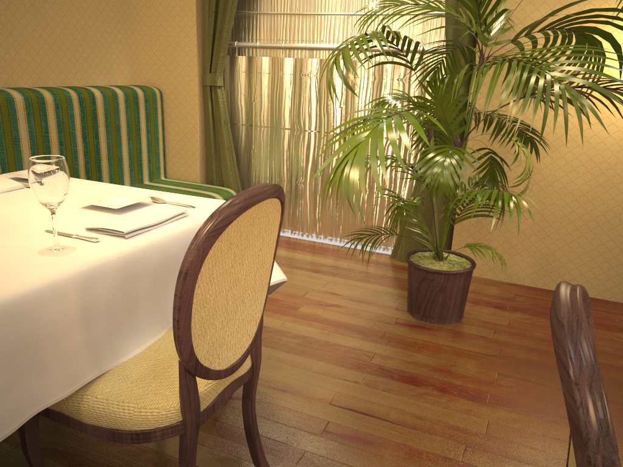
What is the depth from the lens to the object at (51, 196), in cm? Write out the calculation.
Edges: (47, 154), (55, 255)
Real span parallel to the image plane ≈ 24.0 cm
Apparent span = √((55 - 47)² + (255 - 154)²) = 101 px
Focal length ≈ 540 px
Distance from the camera = focal length · real span / apparent span = 540 · 24.0 / 101 = 128.3 cm
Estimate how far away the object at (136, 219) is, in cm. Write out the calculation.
Edges: (87, 231), (185, 208)
Real span parallel to the image plane ≈ 29.3 cm
Apparent span = √((185 - 87)² + (231 - 208)²) = 101 px
Distance from the camera = focal length · real span / apparent span = 540 · 29.3 / 101 = 156.7 cm
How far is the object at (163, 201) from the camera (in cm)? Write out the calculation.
Edges: (149, 197), (194, 208)
Real span parallel to the image plane ≈ 15.0 cm
Apparent span = √((194 - 149)² + (208 - 197)²) = 46 px
Distance from the camera = focal length · real span / apparent span = 540 · 15.0 / 46 = 176.1 cm
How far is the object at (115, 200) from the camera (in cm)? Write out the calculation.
Edges: (80, 201), (150, 201)
Real span parallel to the image plane ≈ 22.2 cm
Apparent span = 150 - 80 = 70 px
Distance from the camera = focal length · real span / apparent span = 540 · 22.2 / 70 = 171.3 cm
